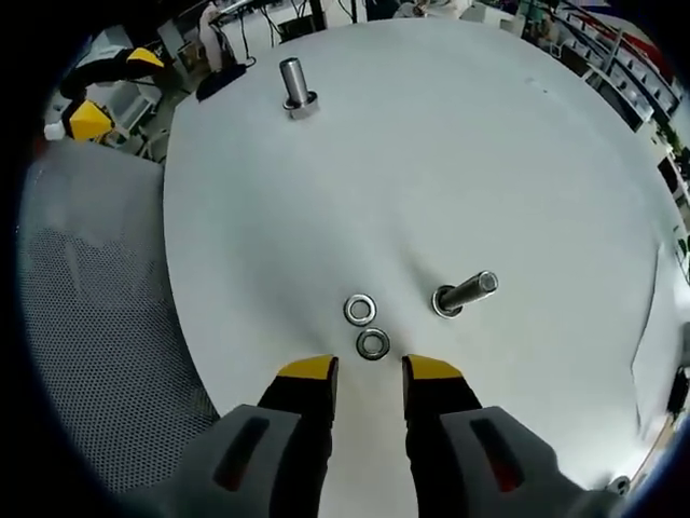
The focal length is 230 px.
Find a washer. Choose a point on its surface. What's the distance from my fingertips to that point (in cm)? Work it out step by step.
Where the fingertips would meet: pixel (380, 349), depth ≈ 12.8 cm
Washer: pixel (358, 321), depth ≈ 13.2 cm
Ahead = object depth - fingertip depth = 13.2 - 12.8 = 0.4 cm
Right of the fingertips ≈ -1.3 cm
Down from the fingertips ≈ -1.7 cm
Distance = sqrt(ahead^2 + right^2 + down^2) = sqrt(0.4^2 + (-1.3)^2 + (-1.7)^2) = 2.2 cm
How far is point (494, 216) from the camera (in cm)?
14.8
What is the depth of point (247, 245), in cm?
15.5
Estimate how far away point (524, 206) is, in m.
0.15
